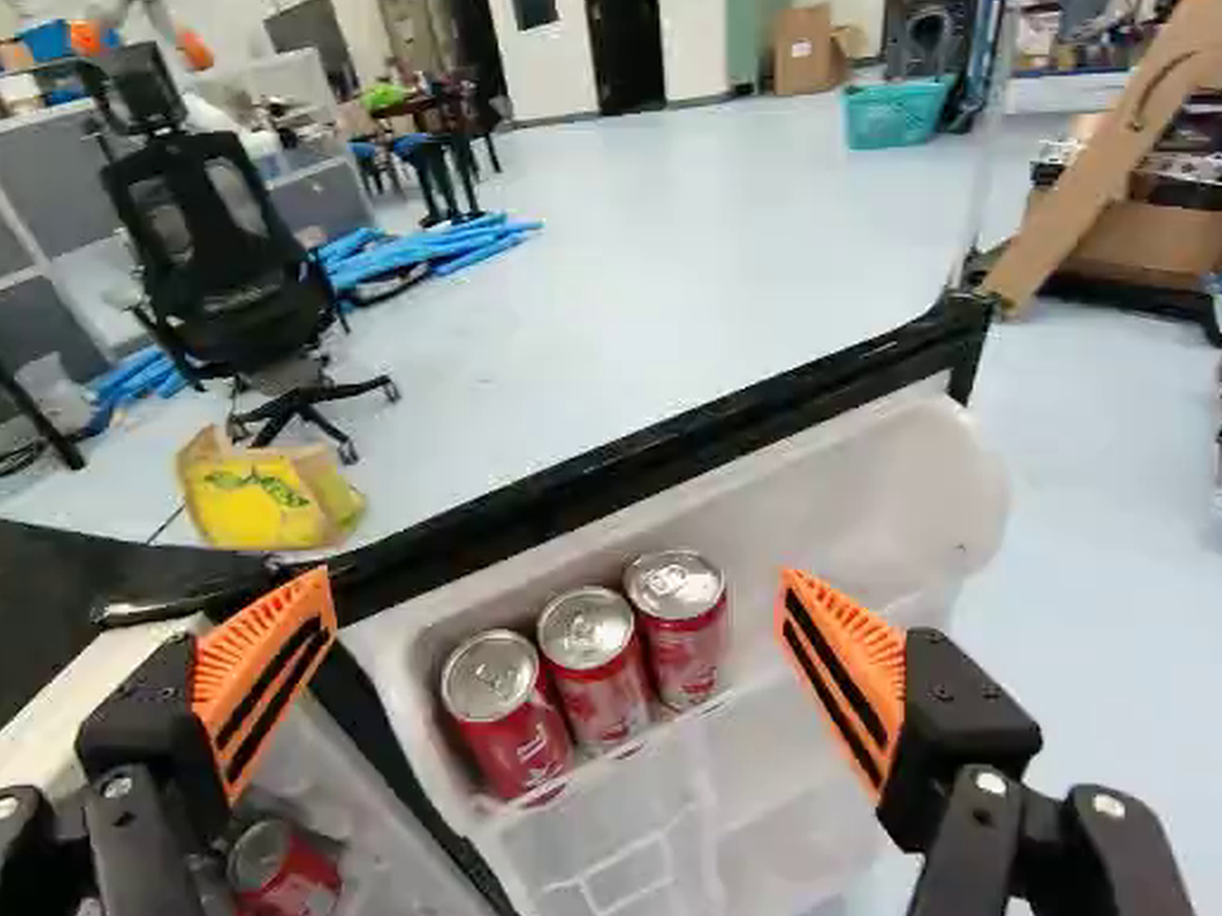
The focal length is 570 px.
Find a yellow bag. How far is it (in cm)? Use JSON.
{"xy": [255, 492], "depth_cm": 146.5}
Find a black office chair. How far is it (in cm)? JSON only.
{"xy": [219, 259], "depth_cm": 155.6}
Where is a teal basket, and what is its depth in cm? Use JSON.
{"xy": [898, 117], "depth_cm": 338.1}
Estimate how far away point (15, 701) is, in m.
0.249
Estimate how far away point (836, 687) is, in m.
0.143
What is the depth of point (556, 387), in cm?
200.8
